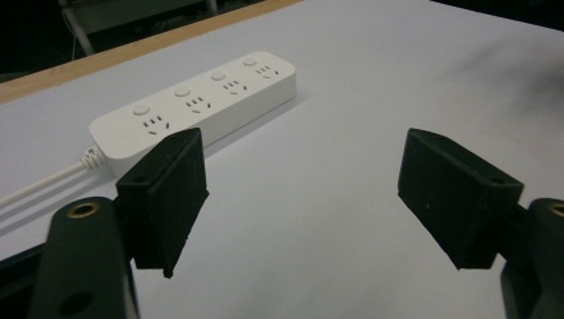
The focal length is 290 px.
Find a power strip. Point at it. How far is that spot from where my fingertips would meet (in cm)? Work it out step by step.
Where the fingertips would meet: at (294, 147), depth ~ 10.8 cm
Power strip: at (198, 105), depth ~ 27.0 cm
Ahead = object depth - fingertip depth = 27.0 - 10.8 = 16.2 cm
Right of the fingertips ~ -8.3 cm
Down from the fingertips ~ -4.6 cm
Straight-line distance = sqrt(ahead**2 + right**2 + down**2) = sqrt(16.2**2 + (-8.3)**2 + (-4.6)**2) = 18.8 cm
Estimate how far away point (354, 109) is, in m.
0.31
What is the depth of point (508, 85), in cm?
34.1
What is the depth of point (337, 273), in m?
0.19
